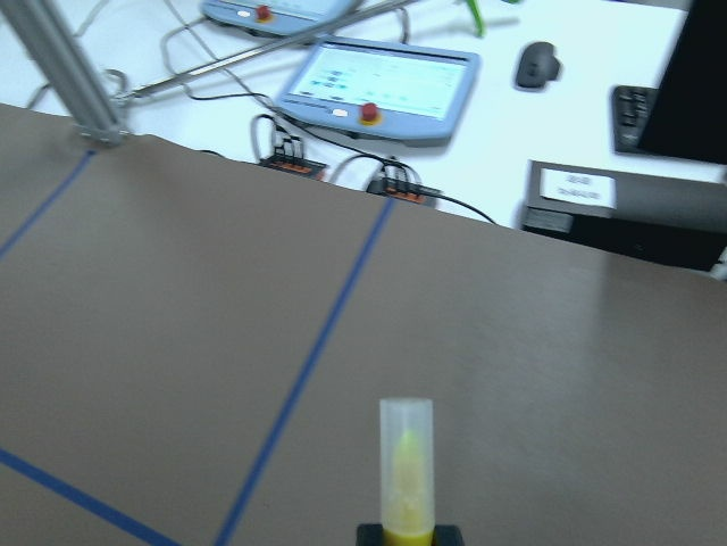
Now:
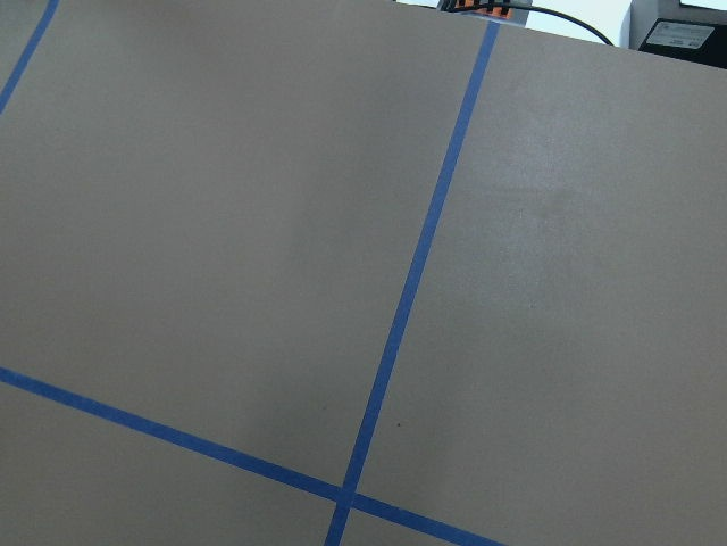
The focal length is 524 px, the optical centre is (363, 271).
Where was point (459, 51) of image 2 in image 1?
[360, 218]
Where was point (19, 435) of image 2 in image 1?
out of view
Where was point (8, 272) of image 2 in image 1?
out of view
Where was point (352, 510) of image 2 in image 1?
out of view
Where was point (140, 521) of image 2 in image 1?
out of view
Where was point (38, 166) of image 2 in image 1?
out of view
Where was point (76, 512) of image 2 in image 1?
out of view
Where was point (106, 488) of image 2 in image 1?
out of view
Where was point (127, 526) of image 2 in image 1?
out of view
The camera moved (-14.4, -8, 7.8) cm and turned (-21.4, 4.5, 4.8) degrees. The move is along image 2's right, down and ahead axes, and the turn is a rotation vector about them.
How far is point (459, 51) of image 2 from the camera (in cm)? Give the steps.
Same point in image 1: (360, 218)
Lens distortion: small
Without the rotation = (360, 218) rotated by (21.4, -4.5, -4.8) degrees = (302, 4)
Disparity in x = 302 - 459 = -157 px
Pixels from centre = 302 - 363 = -61 px
Depth = (focal length × move right - pixels from centre × move ahead) / disparity = (524 × (-14.4) - (-61) × 7.8) / (-157) = (-7545.6 - (-475.8)) / (-157) = -7069.8 / (-157) = 45.0 cm
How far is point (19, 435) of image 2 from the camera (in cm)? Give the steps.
Same point in image 1: out of view, so can't triangulate
Depth ≈ 39.1 cm
